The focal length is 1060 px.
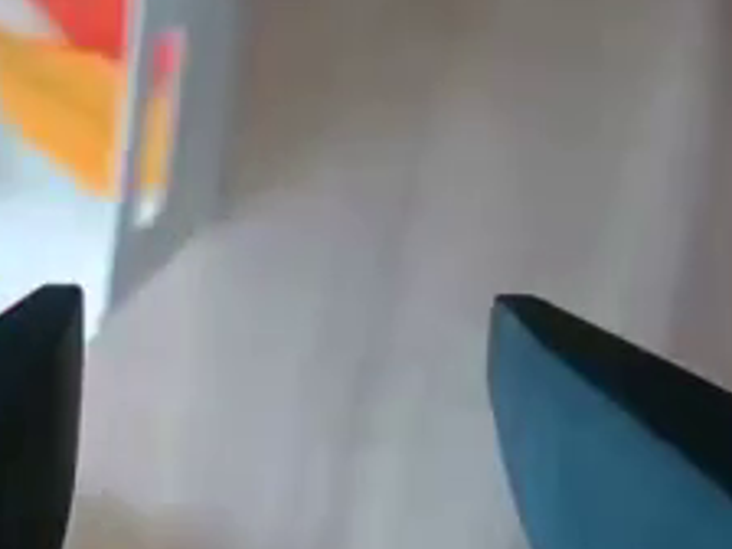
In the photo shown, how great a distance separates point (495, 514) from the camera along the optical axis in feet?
1.189

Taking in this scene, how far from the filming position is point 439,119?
0.327m

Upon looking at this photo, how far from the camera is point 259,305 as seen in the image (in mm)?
369

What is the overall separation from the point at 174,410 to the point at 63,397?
1.016 feet

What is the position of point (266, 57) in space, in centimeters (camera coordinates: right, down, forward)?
(-3.3, -7.1, 34.1)

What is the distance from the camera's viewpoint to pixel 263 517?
0.396 meters

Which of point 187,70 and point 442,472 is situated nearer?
point 187,70

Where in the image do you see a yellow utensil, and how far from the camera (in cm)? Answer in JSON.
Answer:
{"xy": [53, 99], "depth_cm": 34.0}

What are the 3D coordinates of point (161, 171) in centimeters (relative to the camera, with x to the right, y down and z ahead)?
(-5.8, -2.9, 29.6)

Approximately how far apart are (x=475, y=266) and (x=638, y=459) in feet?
0.843

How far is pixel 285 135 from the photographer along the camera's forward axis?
346mm

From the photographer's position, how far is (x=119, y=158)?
26.9 cm

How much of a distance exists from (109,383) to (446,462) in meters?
0.132

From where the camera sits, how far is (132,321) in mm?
391

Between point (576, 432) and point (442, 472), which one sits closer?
point (576, 432)

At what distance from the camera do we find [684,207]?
12.26 inches
